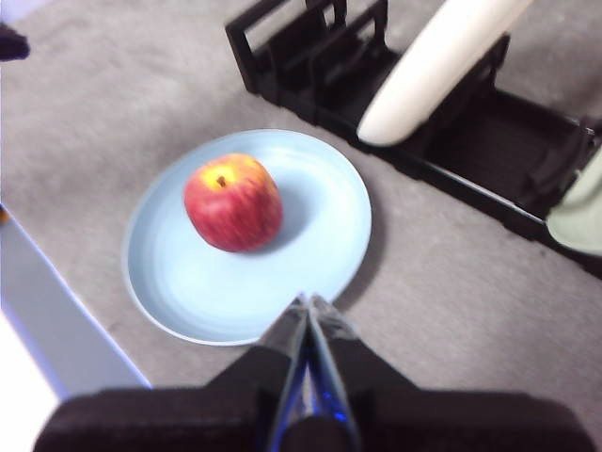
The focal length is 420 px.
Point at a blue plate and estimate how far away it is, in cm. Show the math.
Pixel: (205, 294)
Edge pixels: (130, 292), (359, 176)
Span in the image = √((359 − 130)² + (292 − 176)²) = 257 px
True span ≈ 19.8 cm
Depth = focal length × true span ÷ span in the image = 420 × 19.8 ÷ 257 = 32.4 cm
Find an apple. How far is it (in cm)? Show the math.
Pixel: (232, 204)
Edge pixels: (212, 161), (256, 248)
Span in the image = √((256 − 212)² + (248 − 161)²) = 97 px
True span ≈ 7.2 cm
Depth = focal length × true span ÷ span in the image = 420 × 7.2 ÷ 97 = 31.2 cm
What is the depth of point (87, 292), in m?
0.353
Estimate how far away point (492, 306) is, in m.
0.295
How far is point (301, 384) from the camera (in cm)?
11.2
